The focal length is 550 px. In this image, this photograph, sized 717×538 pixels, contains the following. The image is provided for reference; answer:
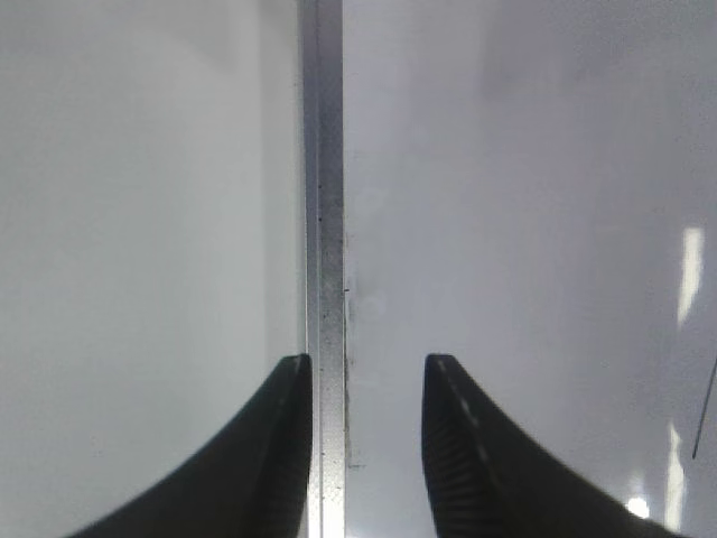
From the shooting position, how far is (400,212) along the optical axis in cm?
24.0

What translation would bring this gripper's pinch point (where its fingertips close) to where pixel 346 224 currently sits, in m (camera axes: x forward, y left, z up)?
(0.117, 0.008, 0.046)

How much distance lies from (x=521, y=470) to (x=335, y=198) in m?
0.171

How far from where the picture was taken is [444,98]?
238 mm

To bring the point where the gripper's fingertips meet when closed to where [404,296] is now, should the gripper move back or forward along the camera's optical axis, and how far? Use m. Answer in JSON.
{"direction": "forward", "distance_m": 0.124}

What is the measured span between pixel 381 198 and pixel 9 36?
0.158 metres

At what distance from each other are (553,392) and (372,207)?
0.408 feet

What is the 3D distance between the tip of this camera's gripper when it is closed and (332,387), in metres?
0.126

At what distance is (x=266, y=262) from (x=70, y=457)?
115 mm

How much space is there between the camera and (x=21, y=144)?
0.218 metres

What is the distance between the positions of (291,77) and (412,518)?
206mm

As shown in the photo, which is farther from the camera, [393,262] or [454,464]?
[393,262]

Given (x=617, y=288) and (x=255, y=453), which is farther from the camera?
(x=617, y=288)

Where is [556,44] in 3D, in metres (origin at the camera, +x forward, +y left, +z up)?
(0.245, -0.087, 0.091)

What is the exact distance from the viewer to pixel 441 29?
0.771ft

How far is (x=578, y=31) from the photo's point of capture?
0.807 feet

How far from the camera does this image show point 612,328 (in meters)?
0.264

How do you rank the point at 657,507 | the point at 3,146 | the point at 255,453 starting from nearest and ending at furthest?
the point at 255,453 → the point at 3,146 → the point at 657,507

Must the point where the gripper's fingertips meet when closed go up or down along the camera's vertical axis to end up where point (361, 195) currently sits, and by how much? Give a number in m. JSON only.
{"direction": "up", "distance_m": 0.059}

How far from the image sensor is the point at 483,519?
0.073 m

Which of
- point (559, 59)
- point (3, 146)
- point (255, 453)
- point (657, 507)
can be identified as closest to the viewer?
point (255, 453)

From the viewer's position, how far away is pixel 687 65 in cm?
25.7

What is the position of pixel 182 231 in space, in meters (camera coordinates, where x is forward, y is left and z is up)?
(0.232, 0.074, 0.008)

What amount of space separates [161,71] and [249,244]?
78 mm

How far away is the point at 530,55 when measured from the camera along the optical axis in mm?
243

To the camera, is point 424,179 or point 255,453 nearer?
point 255,453

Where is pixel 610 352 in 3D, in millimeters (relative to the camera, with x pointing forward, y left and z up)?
(265, -120, -49)
